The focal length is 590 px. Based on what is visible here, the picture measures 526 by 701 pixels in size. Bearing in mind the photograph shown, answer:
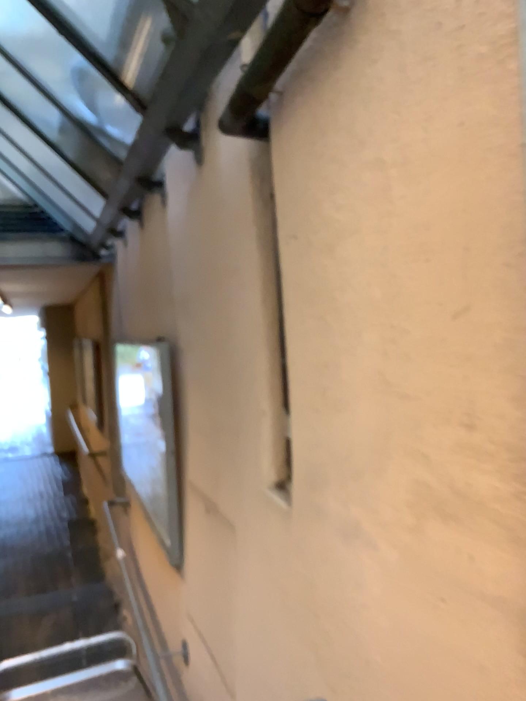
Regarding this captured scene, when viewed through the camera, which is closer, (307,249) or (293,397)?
(307,249)

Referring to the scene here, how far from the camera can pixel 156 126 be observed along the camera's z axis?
5.87 ft

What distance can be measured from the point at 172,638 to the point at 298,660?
134 cm

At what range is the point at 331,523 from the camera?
42.4 inches

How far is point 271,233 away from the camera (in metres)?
1.43

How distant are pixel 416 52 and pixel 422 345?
0.38 meters

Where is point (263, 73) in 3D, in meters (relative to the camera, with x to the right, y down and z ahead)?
(0.00, -0.49, 1.05)

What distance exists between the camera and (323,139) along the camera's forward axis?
1022 mm

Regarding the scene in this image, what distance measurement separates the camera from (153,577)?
3039 millimetres

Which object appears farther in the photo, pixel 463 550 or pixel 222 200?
pixel 222 200

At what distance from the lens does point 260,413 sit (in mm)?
1483

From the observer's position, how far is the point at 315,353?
113 cm

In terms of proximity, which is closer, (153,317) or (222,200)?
(222,200)

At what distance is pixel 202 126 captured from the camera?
1716 mm

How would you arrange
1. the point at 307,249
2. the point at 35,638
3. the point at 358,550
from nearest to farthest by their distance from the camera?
1. the point at 358,550
2. the point at 307,249
3. the point at 35,638

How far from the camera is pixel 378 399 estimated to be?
91 cm

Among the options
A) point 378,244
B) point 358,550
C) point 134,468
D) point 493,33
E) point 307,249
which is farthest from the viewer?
point 134,468

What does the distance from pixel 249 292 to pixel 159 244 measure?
122cm

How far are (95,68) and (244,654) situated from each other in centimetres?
174

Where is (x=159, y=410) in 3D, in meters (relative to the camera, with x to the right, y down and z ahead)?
(-0.45, 0.27, 2.54)

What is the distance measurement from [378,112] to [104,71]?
46.6 inches

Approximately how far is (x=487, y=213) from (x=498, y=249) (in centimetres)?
4

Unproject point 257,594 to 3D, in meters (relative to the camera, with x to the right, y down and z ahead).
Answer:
(-0.02, 0.64, 1.53)
